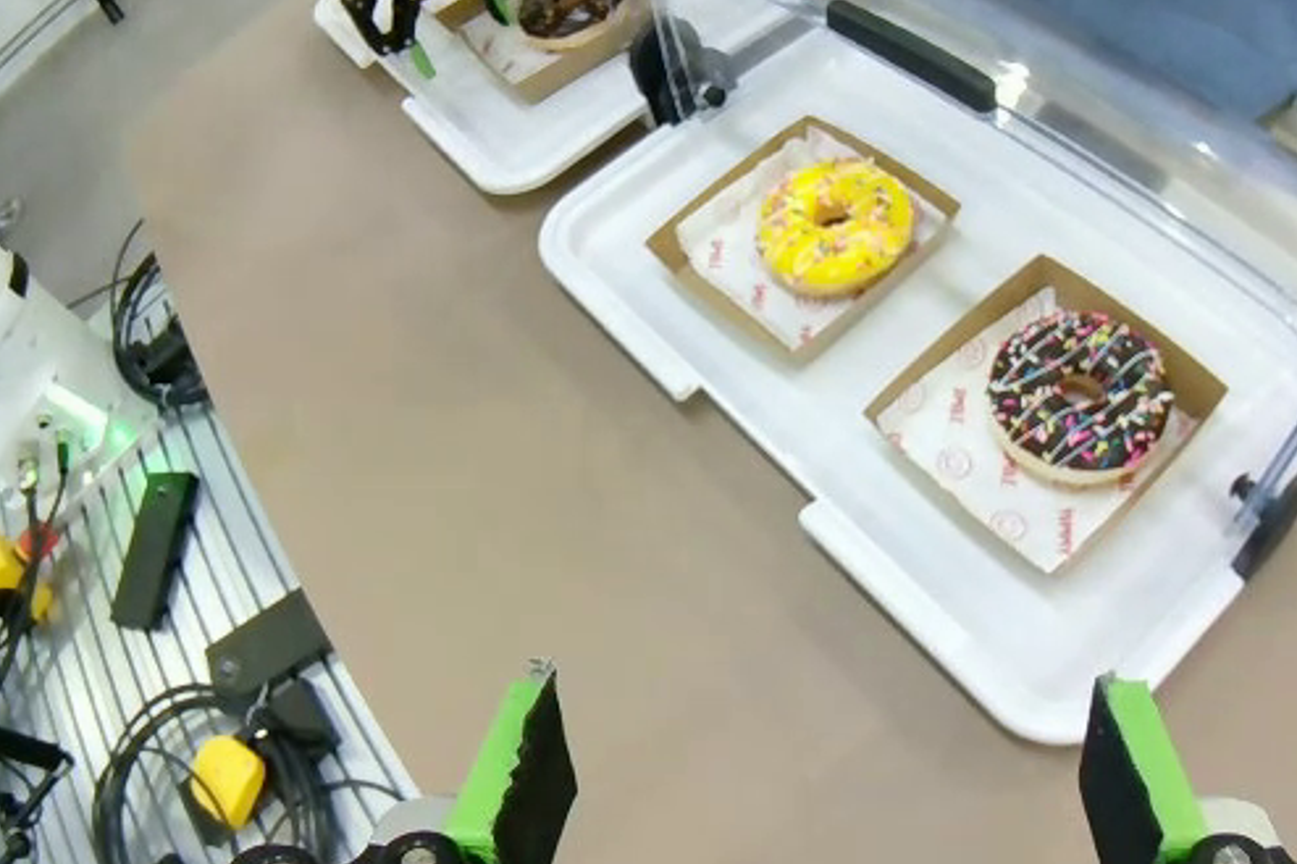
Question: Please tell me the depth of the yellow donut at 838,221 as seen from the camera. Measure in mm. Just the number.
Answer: 552

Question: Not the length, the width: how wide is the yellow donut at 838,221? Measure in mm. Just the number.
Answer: 90

